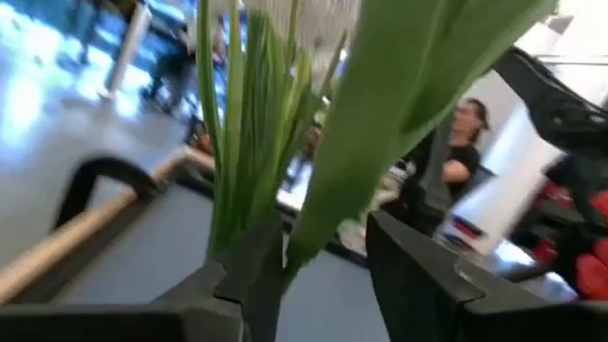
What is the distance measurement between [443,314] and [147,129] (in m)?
3.502

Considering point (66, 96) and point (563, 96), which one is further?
point (66, 96)

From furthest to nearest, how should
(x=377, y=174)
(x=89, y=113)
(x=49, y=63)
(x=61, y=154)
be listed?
(x=49, y=63), (x=89, y=113), (x=61, y=154), (x=377, y=174)

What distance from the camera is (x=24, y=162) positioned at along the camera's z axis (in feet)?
6.316

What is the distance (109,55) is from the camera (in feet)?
11.442

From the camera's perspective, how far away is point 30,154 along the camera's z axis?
202.1 cm

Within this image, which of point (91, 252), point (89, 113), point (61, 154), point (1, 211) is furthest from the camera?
point (89, 113)

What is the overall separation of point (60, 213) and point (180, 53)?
335.4 centimetres

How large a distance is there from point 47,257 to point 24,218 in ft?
5.280

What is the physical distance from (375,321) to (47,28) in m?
4.283

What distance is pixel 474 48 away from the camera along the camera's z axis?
93mm

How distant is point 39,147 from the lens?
212.8cm

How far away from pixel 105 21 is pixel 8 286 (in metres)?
3.884

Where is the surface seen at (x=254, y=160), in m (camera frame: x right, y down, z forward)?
(-0.017, -0.004, 0.127)

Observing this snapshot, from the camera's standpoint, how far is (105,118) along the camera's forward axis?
3038 millimetres

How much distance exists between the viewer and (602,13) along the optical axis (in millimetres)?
2841

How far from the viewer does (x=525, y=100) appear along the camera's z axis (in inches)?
19.89

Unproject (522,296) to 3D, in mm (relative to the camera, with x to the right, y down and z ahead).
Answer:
(35, 20, 62)

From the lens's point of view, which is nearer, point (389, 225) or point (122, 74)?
point (389, 225)

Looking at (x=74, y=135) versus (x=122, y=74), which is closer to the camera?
(x=74, y=135)

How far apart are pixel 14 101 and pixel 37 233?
1.497 m

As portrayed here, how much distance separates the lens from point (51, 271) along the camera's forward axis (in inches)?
11.76

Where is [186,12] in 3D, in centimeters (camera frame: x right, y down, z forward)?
(-110.4, -149.0, 341.8)
